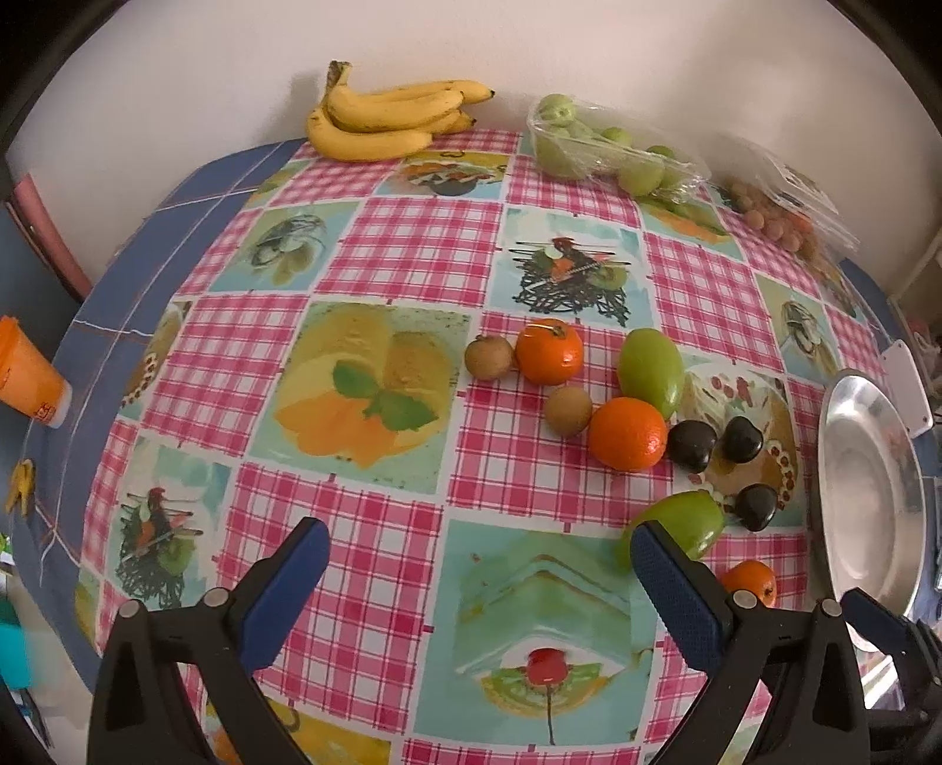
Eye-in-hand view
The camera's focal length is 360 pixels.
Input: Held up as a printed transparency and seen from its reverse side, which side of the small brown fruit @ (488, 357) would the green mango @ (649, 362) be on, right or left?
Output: Left
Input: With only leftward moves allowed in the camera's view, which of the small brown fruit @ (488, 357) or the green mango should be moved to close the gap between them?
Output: The green mango
